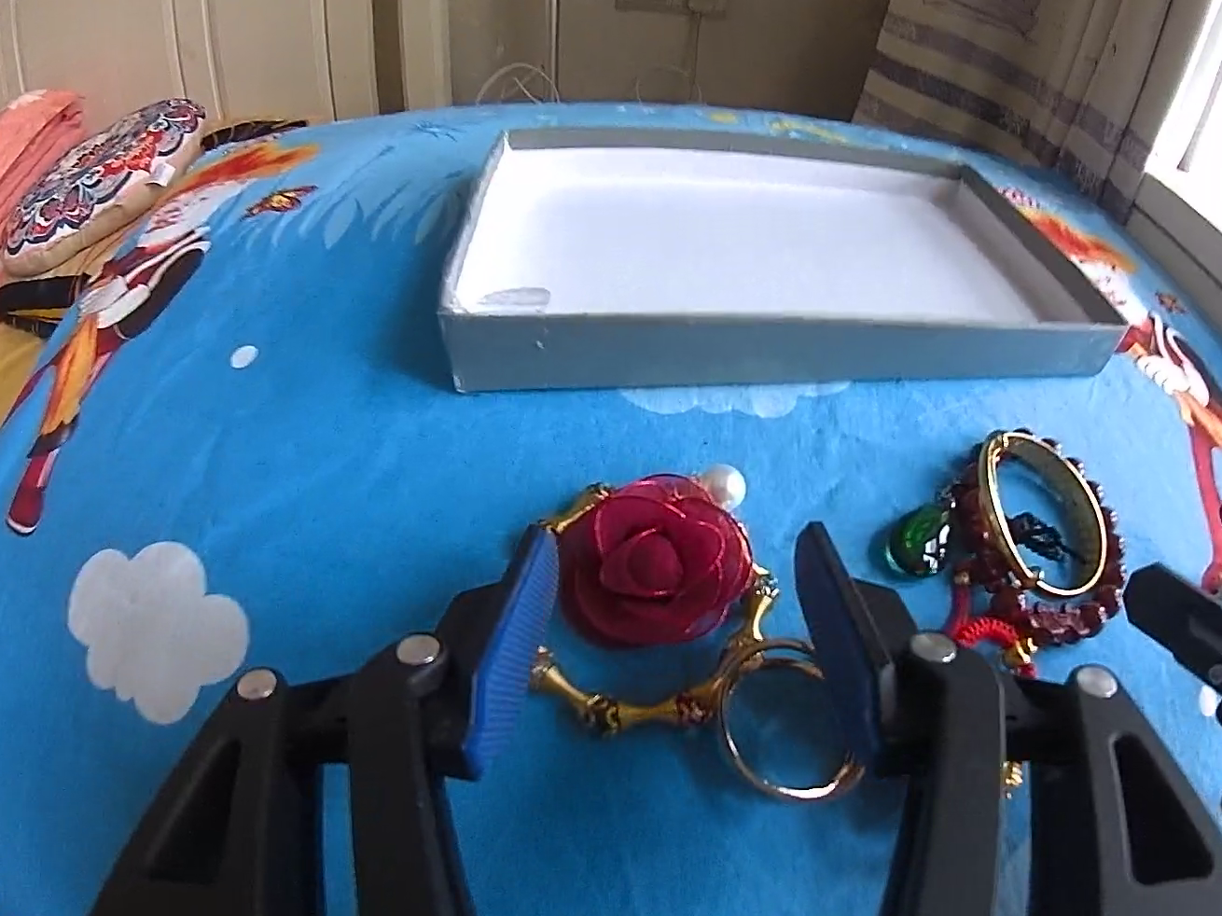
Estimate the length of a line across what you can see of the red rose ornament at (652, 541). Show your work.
Actual size ≈ 4.1 cm
Edges: (646, 478), (662, 644)
Size in pixels = √((662 − 646)² + (644 − 478)²) = 167 px
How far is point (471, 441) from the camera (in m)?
0.175
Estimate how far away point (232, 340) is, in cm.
19.6
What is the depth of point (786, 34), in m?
0.806
